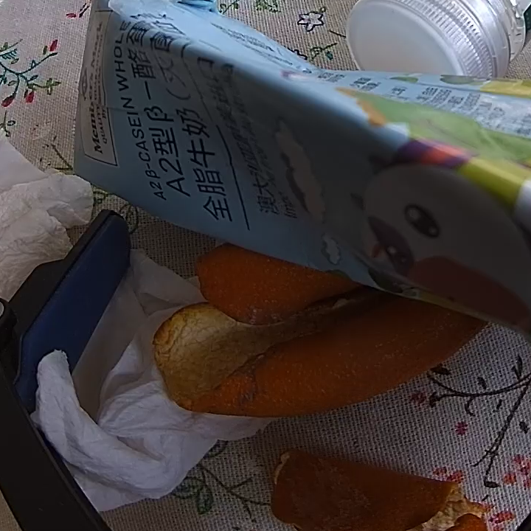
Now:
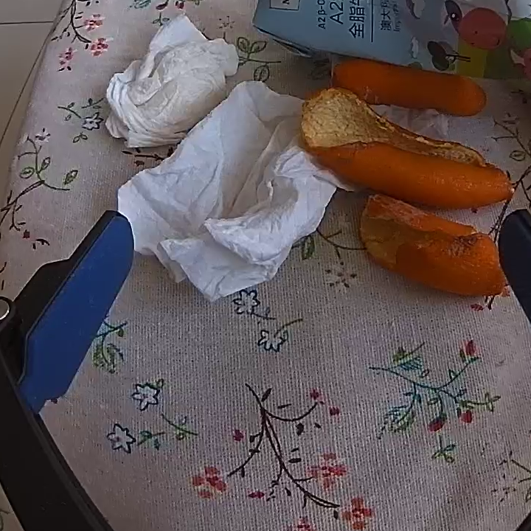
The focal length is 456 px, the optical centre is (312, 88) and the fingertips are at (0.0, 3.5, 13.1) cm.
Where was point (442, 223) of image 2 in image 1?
[391, 520]
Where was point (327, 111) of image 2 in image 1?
[186, 345]
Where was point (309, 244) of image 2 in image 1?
[205, 495]
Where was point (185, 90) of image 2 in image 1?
[11, 272]
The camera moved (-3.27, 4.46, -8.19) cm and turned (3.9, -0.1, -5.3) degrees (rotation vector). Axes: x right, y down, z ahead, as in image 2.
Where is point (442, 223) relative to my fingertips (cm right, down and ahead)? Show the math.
In image 1: (391, 520)
Lens distortion: too large to triangulate
Depth by eye ≈ 13.6 cm
Right of the camera ≈ 4.1 cm
Down from the camera ≈ 4.3 cm
From the fingertips = (right, down, depth) - fingertips = (4.1, 4.3, 13.6) - (0.0, 3.5, 13.1) = (4.1, 0.8, 0.5) cm
Between the fingers? maybe
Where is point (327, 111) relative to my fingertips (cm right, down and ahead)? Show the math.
In image 1: (186, 345)
Lens distortion: too large to triangulate
Depth by eye ≈ 15.1 cm
Right of the camera = (x - centre x) · depth / focal length = (327 - 312) · 15.1 / 456 = 0.5 cm
Down from the camera = (y - centre y) · depth / focal length = (111 - 88) · 15.1 / 456 = 0.8 cm
From the fingertips = (right, down, depth) - fingertips = (0.5, 0.8, 15.1) - (0.0, 3.5, 13.1) = (0.5, -2.7, 2.0) cm
Between the fingers? no
